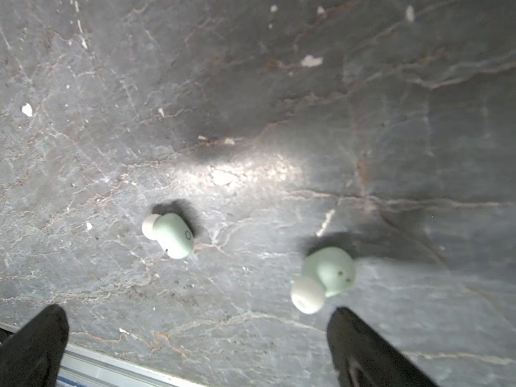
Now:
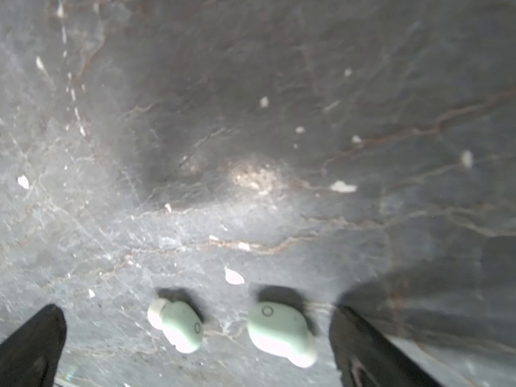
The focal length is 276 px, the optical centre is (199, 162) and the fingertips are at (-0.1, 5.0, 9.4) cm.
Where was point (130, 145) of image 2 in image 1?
[127, 51]
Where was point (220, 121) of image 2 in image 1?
[206, 11]
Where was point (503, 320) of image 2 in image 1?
[450, 174]
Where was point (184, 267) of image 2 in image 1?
[176, 176]
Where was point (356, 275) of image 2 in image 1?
[326, 152]
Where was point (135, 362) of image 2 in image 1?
[130, 299]
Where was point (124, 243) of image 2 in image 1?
[120, 160]
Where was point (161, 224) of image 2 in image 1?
[154, 132]
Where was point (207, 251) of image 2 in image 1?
[197, 153]
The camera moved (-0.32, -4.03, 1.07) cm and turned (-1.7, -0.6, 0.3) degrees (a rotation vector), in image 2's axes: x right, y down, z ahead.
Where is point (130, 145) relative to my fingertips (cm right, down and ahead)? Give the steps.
Same point in image 1: (127, 51)
Lens distortion: small
With the camera's turn undone = (127, 51) rotated by (1.7, 0.6, -0.3) degrees = (129, 42)
Shift in y = 42 - 145 = -103 px
Pixels from centre = 42 - 162 = -120 px
Depth = (focal length * move down - pixels from centre * move ahead) / shift = (276 * (-4.03) - (-120) * 1.07) / (-103) = (-1112.28 - (-128.4)) / (-103) = -983.88 / (-103) = 9.6 cm
Right of the camera = (x - centre x) * depth / focal length = (130 - 199) * 9.6 / 276 = -2.4 cm
Down from the camera = (y - centre y) * depth / focal length = (145 - 162) * 9.6 / 276 = -0.6 cm
From the fingertips = (right, down, depth) - fingertips = (-2.4, -0.6, 9.6) - (-0.1, 5.0, 9.4) = (-2.3, -5.6, 0.2) cm
Between the fingers? no
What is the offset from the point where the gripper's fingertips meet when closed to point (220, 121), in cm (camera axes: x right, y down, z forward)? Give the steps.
Same point in image 1: (206, 11)
Lens distortion: small
With the camera's turn undone = (206, 11) rotated by (1.7, 0.6, -0.3) degrees = (208, 0)
Shift in y = 0 - 121 = -121 px
Pixels from centre = 0 - 162 = -162 px
Depth = (focal length * move down - pixels from centre * move ahead) / shift = (276 * (-4.03) - (-162) * 1.07) / (-121) = (-1112.28 - (-173.34)) / (-121) = -938.94 / (-121) = 7.8 cm
Right of the camera = (x - centre x) * depth / focal length = (220 - 199) * 7.8 / 276 = 0.6 cm
Down from the camera = (y - centre y) * depth / focal length = (121 - 162) * 7.8 / 276 = -1.2 cm
From the fingertips = (right, down, depth) - fingertips = (0.6, -1.2, 7.8) - (-0.1, 5.0, 9.4) = (0.7, -6.2, -1.6) cm
Between the fingers? no
